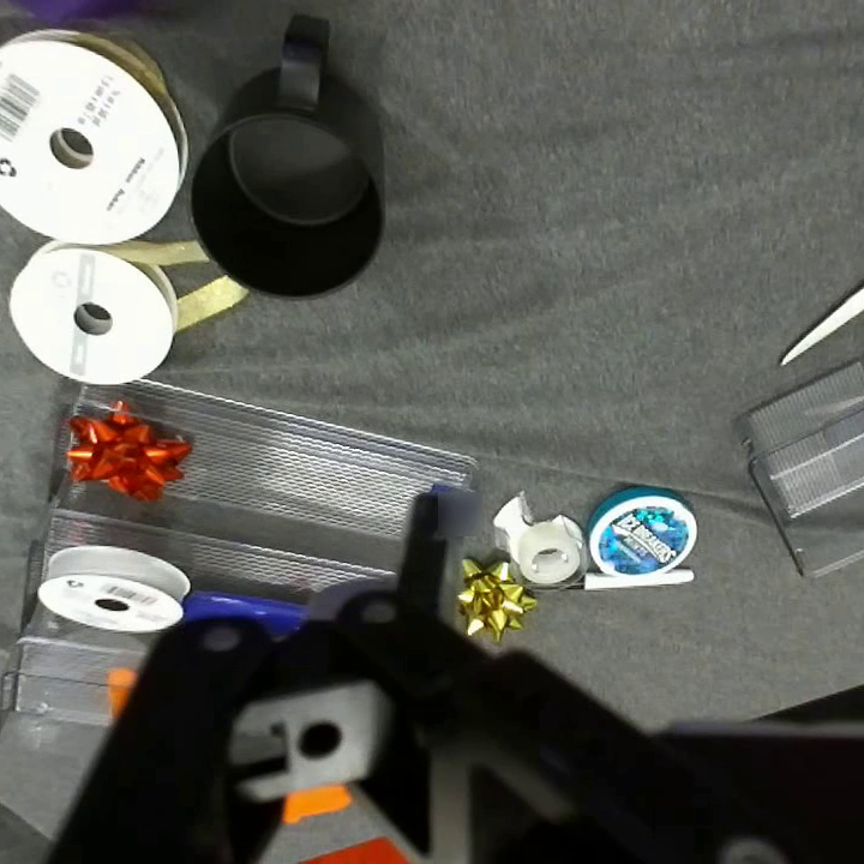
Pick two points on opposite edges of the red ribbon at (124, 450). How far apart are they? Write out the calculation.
Actual span: about 5.0 cm
Edges: (113, 491), (135, 415)
Span in the image = sqrt((135 - 113)^2 + (491 - 415)^2) = 79 px
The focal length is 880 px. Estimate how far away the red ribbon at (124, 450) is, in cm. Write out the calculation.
Distance = focal length * actual span / span in the image = 880 * 5.0 / 79 = 55.7 cm
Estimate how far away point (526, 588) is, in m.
0.646
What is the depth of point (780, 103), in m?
0.483
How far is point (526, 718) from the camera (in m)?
0.087
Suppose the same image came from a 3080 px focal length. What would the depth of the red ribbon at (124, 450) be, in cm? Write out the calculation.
Distance = focal length * actual span / span in the image = 3080 * 5.0 / 79 = 194.9 cm
